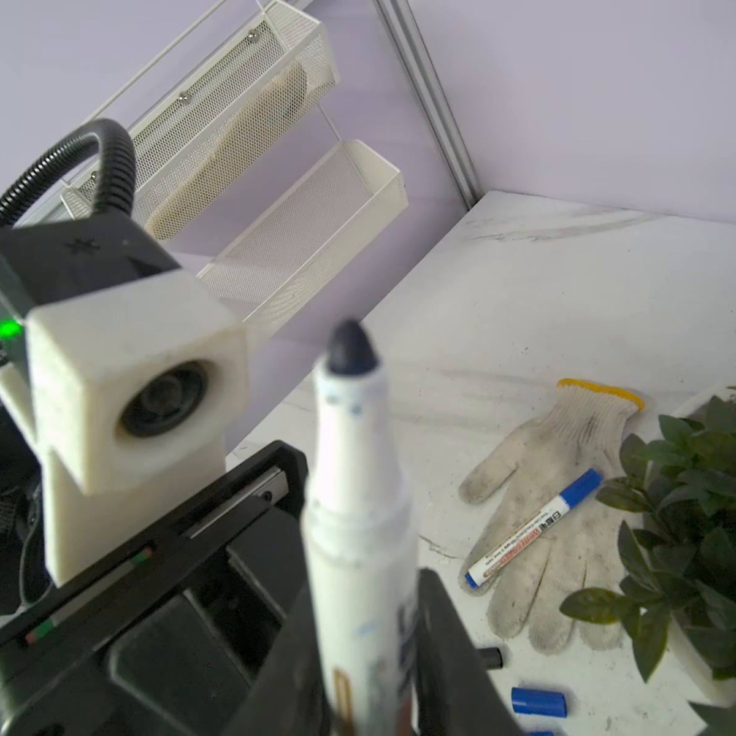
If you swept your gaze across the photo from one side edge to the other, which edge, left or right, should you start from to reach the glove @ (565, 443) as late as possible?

left

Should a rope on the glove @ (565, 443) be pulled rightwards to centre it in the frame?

no

